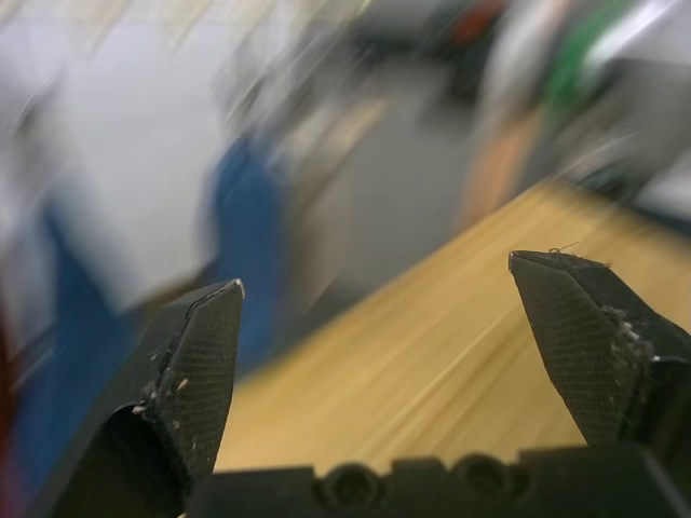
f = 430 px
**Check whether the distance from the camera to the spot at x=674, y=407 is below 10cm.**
yes

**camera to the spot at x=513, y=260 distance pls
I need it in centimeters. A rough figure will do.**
Roughly 11cm from the viewpoint.

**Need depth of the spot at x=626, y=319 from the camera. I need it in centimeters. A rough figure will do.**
7cm or so.

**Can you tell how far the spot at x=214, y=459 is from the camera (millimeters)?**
It's roughly 80mm from the lens.

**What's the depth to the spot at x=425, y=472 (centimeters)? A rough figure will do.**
It's about 6cm away.

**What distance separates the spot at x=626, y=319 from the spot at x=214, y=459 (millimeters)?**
Around 77mm, point to point.

